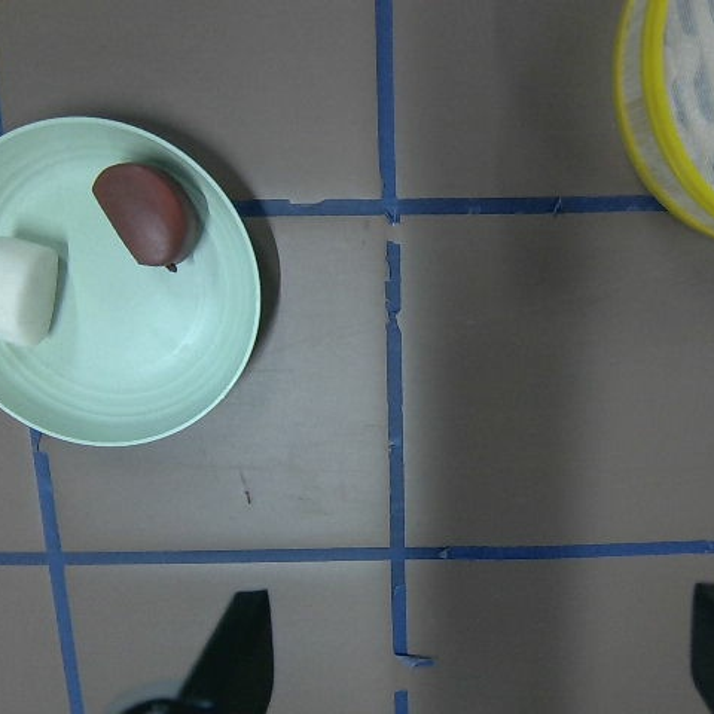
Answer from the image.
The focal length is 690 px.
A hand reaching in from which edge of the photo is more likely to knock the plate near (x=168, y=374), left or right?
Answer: left
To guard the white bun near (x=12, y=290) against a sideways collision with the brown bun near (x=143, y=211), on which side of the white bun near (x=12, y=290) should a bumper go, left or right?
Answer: right
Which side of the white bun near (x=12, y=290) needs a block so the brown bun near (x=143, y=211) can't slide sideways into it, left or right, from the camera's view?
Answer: right
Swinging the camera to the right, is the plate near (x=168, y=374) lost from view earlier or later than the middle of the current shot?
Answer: earlier
